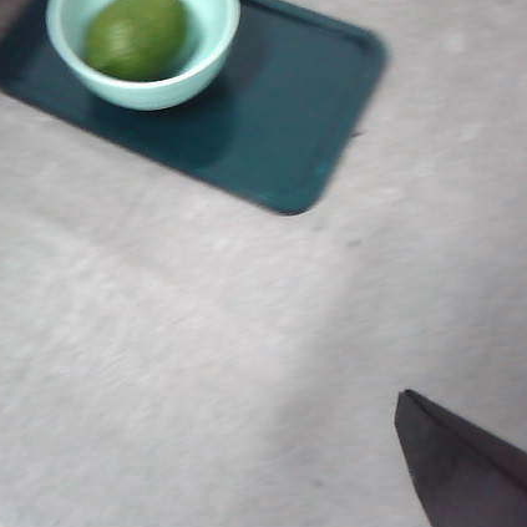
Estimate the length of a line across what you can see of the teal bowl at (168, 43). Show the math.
Physical span ≈ 11.3 cm
Edges: (52, 43), (231, 43)
Span in the image = 231 - 52 = 179 px
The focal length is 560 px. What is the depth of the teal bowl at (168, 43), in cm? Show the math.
Distance from the camera = focal length · physical span / span in the image = 560 · 11.3 / 179 = 35.4 cm
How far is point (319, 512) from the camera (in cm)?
31.2
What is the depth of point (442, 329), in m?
0.345
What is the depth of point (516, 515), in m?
0.084
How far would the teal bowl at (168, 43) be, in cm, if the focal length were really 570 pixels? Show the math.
Distance from the camera = focal length · physical span / span in the image = 570 · 11.3 / 179 = 36.0 cm
